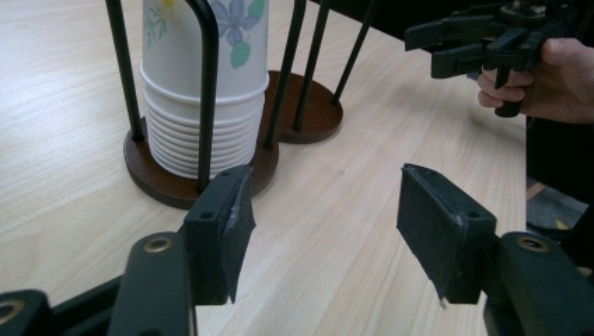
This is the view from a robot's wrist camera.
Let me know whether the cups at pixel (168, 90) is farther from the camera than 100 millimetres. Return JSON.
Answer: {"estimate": true}
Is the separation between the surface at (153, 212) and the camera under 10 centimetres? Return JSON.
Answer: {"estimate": false}
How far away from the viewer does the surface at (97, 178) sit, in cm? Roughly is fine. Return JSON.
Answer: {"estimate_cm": 19}
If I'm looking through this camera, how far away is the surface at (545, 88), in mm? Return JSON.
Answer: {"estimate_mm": 320}
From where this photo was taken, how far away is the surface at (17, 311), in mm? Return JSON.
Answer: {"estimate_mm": 50}
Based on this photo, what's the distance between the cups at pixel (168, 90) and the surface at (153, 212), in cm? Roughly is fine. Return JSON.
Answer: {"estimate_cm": 8}
